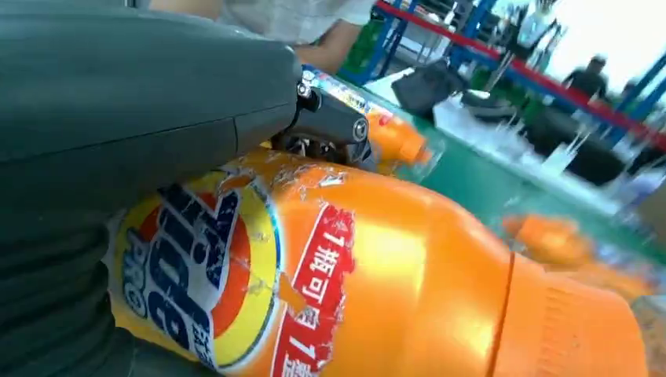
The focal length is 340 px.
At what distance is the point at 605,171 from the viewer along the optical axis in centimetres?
82.6

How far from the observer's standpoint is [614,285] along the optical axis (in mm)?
385

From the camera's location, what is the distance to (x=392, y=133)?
0.510 meters

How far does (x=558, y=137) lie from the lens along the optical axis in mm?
827

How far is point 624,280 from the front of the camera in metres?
0.389

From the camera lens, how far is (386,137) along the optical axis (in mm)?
509

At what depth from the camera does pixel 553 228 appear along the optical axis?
0.429 meters
